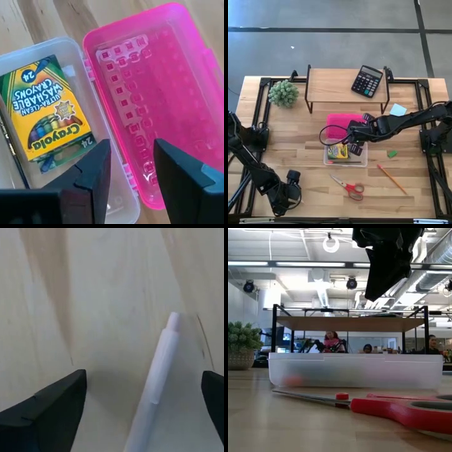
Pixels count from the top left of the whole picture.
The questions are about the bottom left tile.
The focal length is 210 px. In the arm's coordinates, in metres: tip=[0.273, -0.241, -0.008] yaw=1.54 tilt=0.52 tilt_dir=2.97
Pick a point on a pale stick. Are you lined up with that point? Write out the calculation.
Pale stick: at (155, 387)
Where the gripper would land: (145, 380)
Offset right in the picture: about 0.006 m
Offset up in the picture: about -0.004 m
Picture right, in the arm's axes = (cos(yaw), sin(yaw)) = (cos(1.54), sin(1.54)) = (0.031, 1.000)
Picture up, in the arm's axes = (-sin(yaw), cos(yaw)) = (-1.000, 0.031)
Move = offset right * picture right + offset up * picture up = 0.006 * (0.031, 1.000) + (-0.004) * (-1.000, 0.031) = (0.004, 0.006) m
Target = tip + move = (0.273, -0.241) + (0.004, 0.006) = (0.277, -0.235) m
Length of the move = sqrt(0.004^2 + 0.006^2) = 0.007 m
Lined up (within 0.02 m)? 0.007 < 0.02, so yes
